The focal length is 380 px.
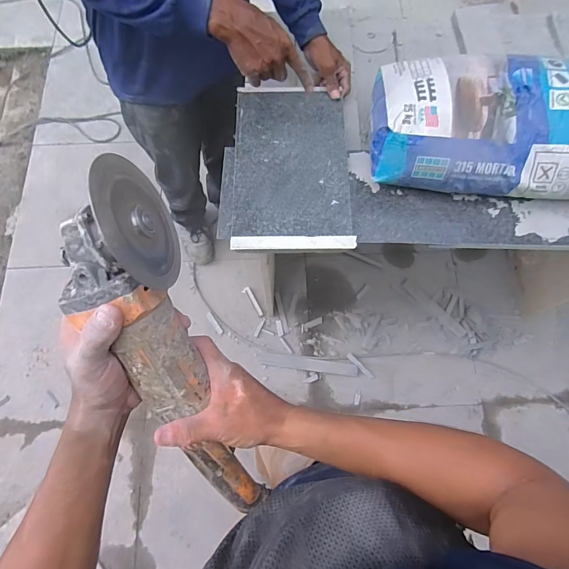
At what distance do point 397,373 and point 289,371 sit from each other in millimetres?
386

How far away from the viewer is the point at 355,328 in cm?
139.2

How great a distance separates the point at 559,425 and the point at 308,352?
877 mm

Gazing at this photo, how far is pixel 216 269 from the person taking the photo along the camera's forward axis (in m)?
1.452

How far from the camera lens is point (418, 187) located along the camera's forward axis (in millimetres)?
695

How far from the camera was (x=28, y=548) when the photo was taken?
0.296 meters

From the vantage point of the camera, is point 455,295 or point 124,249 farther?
point 455,295

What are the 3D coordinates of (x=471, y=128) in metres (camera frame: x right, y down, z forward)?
(0.305, -0.254, 0.613)

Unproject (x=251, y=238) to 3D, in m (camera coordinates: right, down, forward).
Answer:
(-0.058, -0.081, 0.663)

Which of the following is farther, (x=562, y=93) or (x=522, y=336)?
(x=522, y=336)

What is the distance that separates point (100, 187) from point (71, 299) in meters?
0.093

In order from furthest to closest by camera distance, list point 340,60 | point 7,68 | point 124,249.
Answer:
point 7,68 > point 340,60 > point 124,249

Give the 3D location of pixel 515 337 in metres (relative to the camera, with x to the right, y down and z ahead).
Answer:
(0.840, 0.192, 1.366)

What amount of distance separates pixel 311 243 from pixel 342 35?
0.561 meters

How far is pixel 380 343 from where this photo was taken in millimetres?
1371

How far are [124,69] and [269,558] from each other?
0.830m

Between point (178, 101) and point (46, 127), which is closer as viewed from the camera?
point (178, 101)

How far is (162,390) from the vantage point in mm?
329

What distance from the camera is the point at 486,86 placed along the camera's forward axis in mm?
621

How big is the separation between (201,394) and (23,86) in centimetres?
200.7

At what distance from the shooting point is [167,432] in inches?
13.03

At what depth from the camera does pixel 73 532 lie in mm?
310

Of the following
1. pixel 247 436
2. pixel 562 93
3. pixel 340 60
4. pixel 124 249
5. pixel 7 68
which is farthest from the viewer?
pixel 7 68
